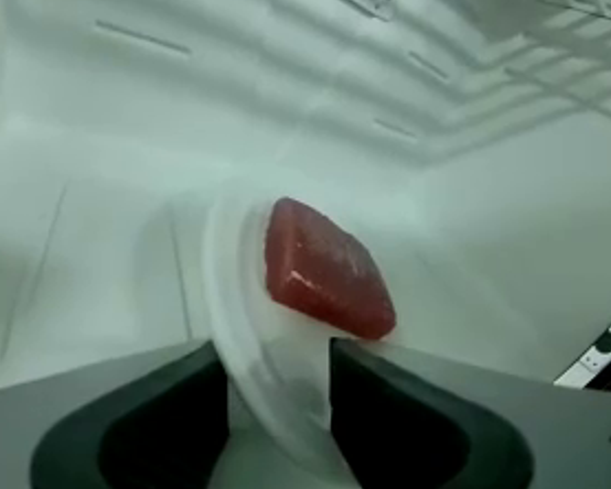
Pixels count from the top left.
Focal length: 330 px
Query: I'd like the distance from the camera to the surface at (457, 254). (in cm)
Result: 28.7
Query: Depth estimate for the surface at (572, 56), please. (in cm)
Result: 19.5
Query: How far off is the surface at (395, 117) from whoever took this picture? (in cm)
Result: 25.9
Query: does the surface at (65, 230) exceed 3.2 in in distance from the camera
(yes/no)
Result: yes
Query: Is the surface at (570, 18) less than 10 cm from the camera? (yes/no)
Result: no
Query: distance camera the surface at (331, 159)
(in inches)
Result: 10.2
